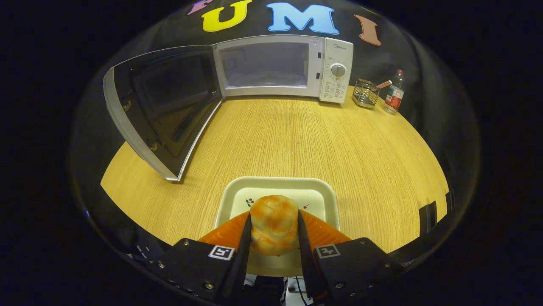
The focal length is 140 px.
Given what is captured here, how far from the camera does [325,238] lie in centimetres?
8.3

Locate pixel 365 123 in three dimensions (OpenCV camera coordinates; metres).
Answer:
(0.245, -0.110, 0.309)

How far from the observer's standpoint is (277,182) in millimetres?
189

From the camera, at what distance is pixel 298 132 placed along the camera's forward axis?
278 millimetres

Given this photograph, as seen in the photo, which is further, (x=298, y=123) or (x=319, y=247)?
(x=298, y=123)

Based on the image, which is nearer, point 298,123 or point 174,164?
point 174,164

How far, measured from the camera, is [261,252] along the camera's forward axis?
0.327 ft

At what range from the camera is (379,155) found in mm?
232

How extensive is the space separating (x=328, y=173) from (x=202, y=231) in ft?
0.717

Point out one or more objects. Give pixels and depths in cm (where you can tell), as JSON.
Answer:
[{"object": "table", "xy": [305, 136], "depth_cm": 27.0}, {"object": "white microwave", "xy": [335, 70], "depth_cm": 26.0}, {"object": "round golden bread bun", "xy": [274, 223], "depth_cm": 11.0}, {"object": "white square tray", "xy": [275, 187], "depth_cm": 19.4}, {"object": "small plastic bottle", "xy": [394, 93]}, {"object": "wire basket", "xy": [365, 93]}]

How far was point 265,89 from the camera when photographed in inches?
14.36

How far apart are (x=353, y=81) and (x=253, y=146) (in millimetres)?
685

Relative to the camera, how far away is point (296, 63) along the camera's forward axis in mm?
302

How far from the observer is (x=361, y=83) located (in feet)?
1.072

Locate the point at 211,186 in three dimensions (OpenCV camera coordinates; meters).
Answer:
(-0.101, 0.051, 0.201)

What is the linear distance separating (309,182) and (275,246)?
4.36 inches

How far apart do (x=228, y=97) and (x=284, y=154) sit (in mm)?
328

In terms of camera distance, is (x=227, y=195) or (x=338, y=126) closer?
(x=227, y=195)
